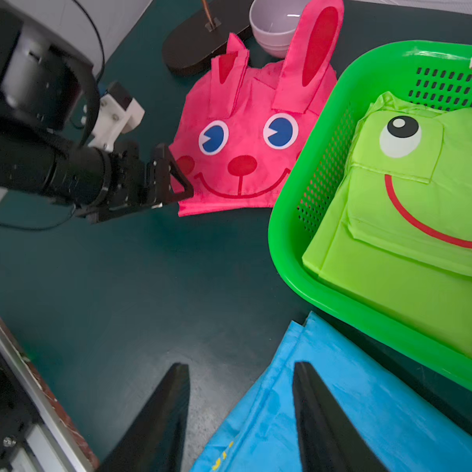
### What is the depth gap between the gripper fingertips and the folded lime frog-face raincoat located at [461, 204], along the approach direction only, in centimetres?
16.8

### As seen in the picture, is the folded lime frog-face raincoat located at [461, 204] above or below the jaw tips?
above

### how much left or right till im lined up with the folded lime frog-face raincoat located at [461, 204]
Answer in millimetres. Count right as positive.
208

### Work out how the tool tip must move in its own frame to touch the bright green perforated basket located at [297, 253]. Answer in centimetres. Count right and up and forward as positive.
6.1, -4.6, 16.3

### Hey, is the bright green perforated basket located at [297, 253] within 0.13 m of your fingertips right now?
no

